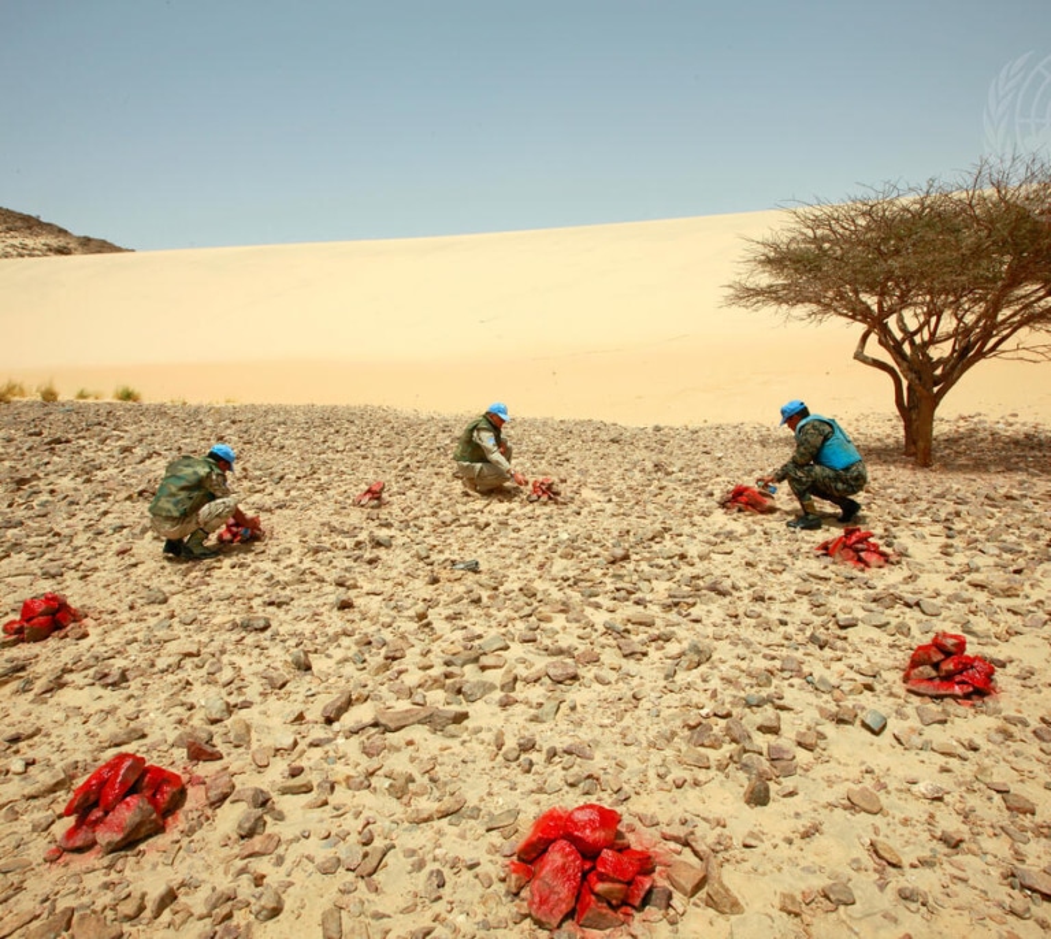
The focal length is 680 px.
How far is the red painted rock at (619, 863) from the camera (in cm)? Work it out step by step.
Endpoints: (598, 856), (635, 876)
Physical size ≈ 16.3 cm
Size in pixels = √((635 - 598)² + (876 - 856)²) = 42 px
Distance from the camera = focal length × physical size / size in pixels = 680 × 16.3 / 42 = 263.9 cm
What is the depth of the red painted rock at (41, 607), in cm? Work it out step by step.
Endpoints: (20, 611), (63, 600)
Physical size ≈ 29.4 cm
Size in pixels = √((63 - 20)² + (611 - 600)²) = 44 px
Distance from the camera = focal length × physical size / size in pixels = 680 × 29.4 / 44 = 454.4 cm
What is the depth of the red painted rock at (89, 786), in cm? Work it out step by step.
Endpoints: (62, 816), (118, 761)
Physical size ≈ 34.2 cm
Size in pixels = √((118 - 62)² + (816 - 761)²) = 78 px
Distance from the camera = focal length × physical size / size in pixels = 680 × 34.2 / 78 = 298.2 cm
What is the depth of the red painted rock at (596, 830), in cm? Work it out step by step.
Endpoints: (564, 830), (618, 830)
Physical size ≈ 21.6 cm
Size in pixels = 618 - 564 = 54 px
Distance from the camera = focal length × physical size / size in pixels = 680 × 21.6 / 54 = 272.0 cm
